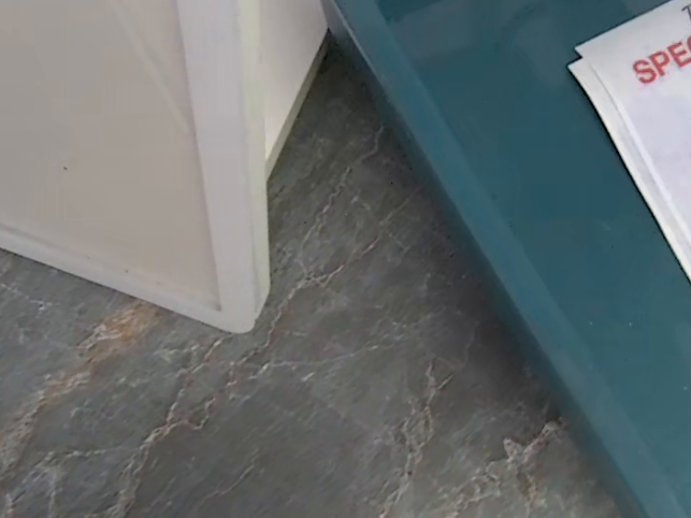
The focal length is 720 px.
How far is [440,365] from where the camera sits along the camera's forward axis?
224 mm

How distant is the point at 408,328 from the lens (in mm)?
227

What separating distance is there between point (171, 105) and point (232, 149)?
0.045ft

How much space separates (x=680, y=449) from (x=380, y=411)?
9.6 cm

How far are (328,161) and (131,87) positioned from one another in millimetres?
97

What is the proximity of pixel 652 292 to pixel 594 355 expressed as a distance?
0.093 feet

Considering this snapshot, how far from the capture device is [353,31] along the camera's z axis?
0.184 metres

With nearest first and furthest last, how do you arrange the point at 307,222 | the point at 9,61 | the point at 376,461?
the point at 9,61
the point at 376,461
the point at 307,222

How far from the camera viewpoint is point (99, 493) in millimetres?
213

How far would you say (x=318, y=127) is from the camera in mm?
248

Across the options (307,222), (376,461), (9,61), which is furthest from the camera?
(307,222)

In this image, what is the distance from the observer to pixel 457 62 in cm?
25.3

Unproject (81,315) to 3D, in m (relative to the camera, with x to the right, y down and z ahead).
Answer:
(-0.079, 0.018, 0.229)

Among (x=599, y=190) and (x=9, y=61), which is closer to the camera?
(x=9, y=61)

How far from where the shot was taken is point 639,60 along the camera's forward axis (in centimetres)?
25.2

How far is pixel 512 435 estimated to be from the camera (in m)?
0.217

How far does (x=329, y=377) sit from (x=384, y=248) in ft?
0.141

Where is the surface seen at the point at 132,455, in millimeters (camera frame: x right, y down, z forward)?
(-62, 55, 216)

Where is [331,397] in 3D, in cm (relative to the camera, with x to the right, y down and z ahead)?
(-0.3, 4.0, 22.1)

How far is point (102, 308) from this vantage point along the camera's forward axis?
0.230 m

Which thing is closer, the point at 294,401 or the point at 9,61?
the point at 9,61

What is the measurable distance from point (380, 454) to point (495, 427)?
37 mm
